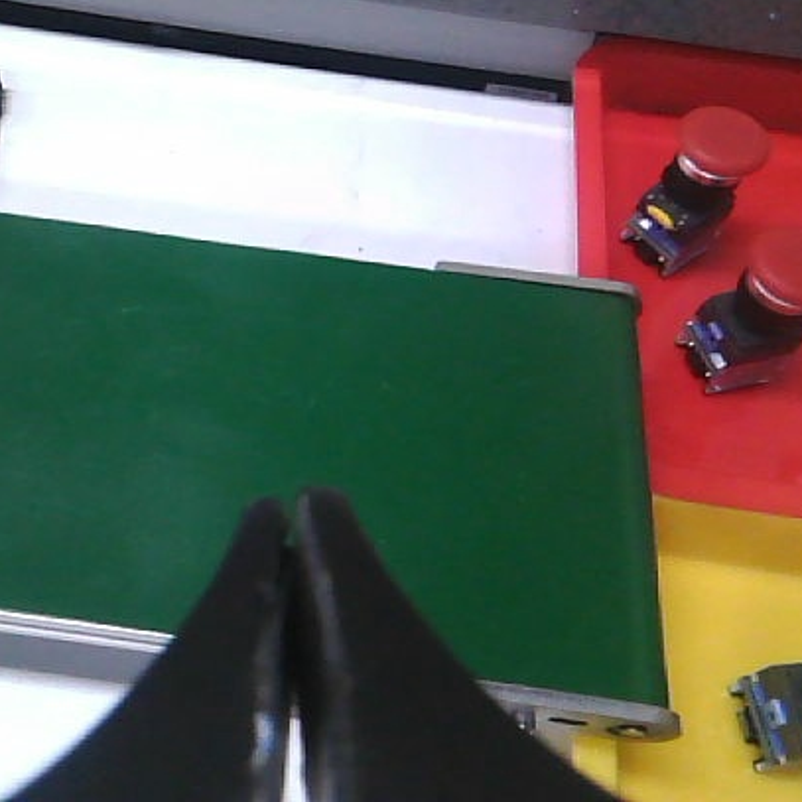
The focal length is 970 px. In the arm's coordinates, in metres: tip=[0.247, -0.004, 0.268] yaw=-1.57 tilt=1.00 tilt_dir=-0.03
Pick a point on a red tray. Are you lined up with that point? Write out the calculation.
Red tray: at (783, 446)
Spot straight below the gripper: below the picture
Offset right in the picture ≈ 0.208 m
Offset up in the picture ≈ 0.151 m
Picture right, in the arm's axes = (cos(yaw), sin(yaw)) = (cos(-1.57), sin(-1.57)) = (0.001, -1.000)
Picture up, in the arm's axes = (-sin(yaw), cos(yaw)) = (1.000, 0.001)
Move = offset right · picture right + offset up · picture up = 0.208 · (0.001, -1.000) + 0.151 · (1.000, 0.001) = (0.151, -0.208) m
Target = tip + move = (0.247, -0.004) + (0.151, -0.208) = (0.398, -0.212) m
Distance to move = √(0.151² + (-0.208)²) = 0.257 m
Lined up (within 0.02 m)? 0.257 ≥ 0.02, so no
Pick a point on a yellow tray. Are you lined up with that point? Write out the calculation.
Yellow tray: at (757, 590)
Spot straight below the gripper: below the picture
Offset right in the picture ≈ 0.180 m
Offset up in the picture ≈ 0.091 m
Picture right, in the arm's axes = (cos(yaw), sin(yaw)) = (cos(-1.57), sin(-1.57)) = (0.001, -1.000)
Picture up, in the arm's axes = (-sin(yaw), cos(yaw)) = (1.000, 0.001)
Move = offset right · picture right + offset up · picture up = 0.180 · (0.001, -1.000) + 0.091 · (1.000, 0.001) = (0.091, -0.180) m
Target = tip + move = (0.247, -0.004) + (0.091, -0.180) = (0.338, -0.184) m
Distance to move = √(0.091² + (-0.180)²) = 0.202 m
Lined up (within 0.02 m)? 0.202 ≥ 0.02, so no
